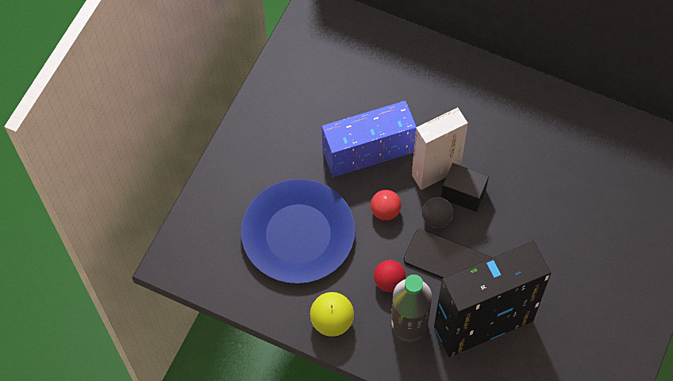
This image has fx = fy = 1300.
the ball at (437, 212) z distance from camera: 2.34 m
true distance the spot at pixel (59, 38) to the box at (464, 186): 1.70 m
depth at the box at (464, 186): 2.36 m
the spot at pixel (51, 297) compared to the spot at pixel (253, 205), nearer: the spot at pixel (253, 205)
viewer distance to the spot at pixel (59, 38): 3.66 m
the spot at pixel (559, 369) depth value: 2.27 m
